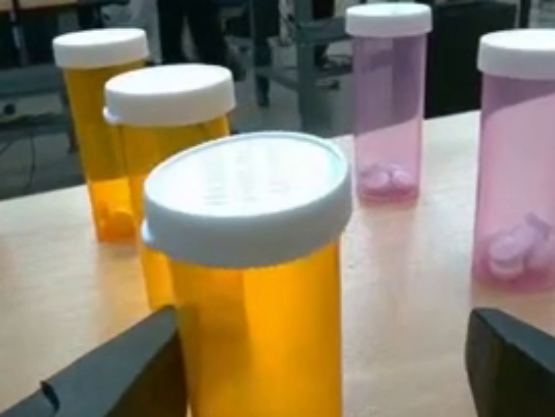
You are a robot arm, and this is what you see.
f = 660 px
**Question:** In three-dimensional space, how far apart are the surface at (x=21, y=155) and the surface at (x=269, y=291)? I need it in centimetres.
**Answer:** 300.6 centimetres

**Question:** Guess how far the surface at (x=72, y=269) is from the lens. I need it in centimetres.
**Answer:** 19.4 centimetres

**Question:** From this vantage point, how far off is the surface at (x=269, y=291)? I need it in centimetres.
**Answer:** 7.9 centimetres

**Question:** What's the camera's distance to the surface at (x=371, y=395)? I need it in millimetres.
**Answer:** 129 millimetres

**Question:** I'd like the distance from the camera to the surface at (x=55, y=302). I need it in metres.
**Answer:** 0.179 metres

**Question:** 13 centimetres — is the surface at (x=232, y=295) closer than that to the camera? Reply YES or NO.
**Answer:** YES

